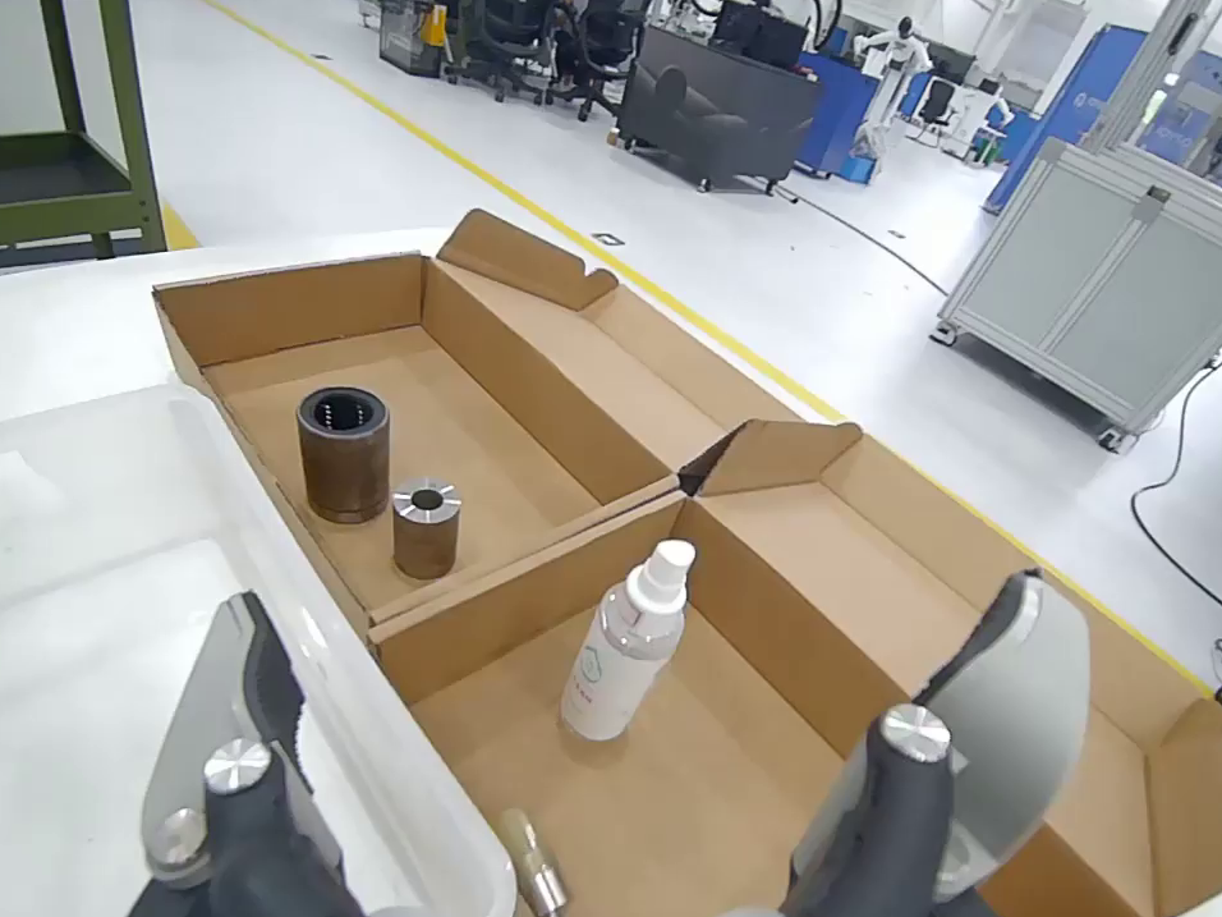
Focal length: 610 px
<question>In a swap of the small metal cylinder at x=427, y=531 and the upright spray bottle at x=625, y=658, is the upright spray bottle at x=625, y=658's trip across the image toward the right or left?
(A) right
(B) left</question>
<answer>B</answer>
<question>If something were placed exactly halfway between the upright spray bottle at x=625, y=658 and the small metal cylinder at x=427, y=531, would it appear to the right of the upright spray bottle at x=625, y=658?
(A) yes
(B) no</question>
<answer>B</answer>
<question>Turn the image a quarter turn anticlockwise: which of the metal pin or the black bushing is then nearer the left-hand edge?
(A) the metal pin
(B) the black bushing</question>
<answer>B</answer>
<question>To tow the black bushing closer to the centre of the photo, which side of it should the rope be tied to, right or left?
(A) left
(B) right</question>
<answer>B</answer>
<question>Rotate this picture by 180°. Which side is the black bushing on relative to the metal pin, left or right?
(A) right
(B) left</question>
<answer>A</answer>
